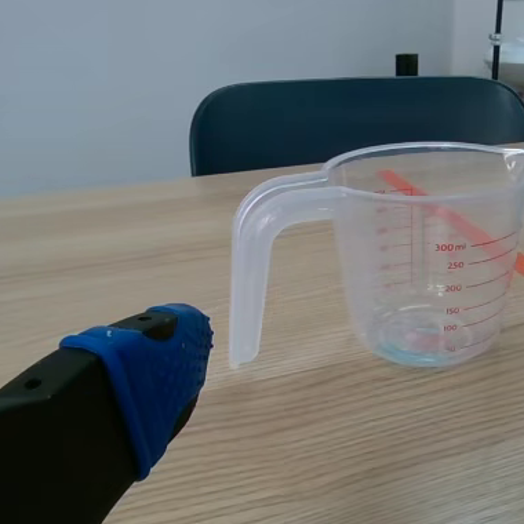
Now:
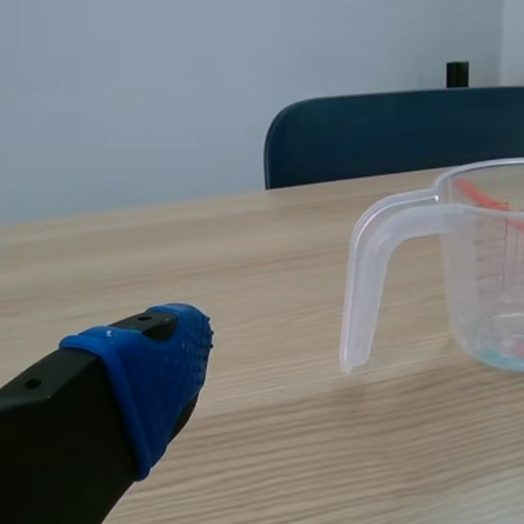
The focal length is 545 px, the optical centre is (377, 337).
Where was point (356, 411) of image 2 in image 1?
[240, 411]
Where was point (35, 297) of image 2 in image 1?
out of view
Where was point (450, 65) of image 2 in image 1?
[399, 57]
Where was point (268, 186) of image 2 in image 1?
[194, 173]
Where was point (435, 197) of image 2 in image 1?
[324, 180]
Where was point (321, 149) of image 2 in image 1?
[251, 136]
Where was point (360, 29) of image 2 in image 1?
[306, 16]
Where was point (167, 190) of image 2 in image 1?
[102, 179]
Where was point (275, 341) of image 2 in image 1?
hidden
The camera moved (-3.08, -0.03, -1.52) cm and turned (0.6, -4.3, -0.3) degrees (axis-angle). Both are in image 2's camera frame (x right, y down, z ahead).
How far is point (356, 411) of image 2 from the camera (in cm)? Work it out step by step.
Same point in image 1: (240, 411)
Lens distortion: small
Corrected for the turn = (240, 411) rotated by (-0.6, 4.3, 0.3) degrees = (282, 415)
Shift in x = 282 - 356 = -74 px
Pixels from centre = 282 - 377 = -95 px
Depth = (focal length × move right - pixels from centre × move ahead) / shift = (545 × (-3.08) - (-95) × (-1.52)) / (-74) = (-1678.6 - 144.4) / (-74) = -1823 / (-74) = 24.6 cm
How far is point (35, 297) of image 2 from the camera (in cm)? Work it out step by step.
Same point in image 1: out of view, so can't triangulate
Depth by eye ≈ 37.4 cm
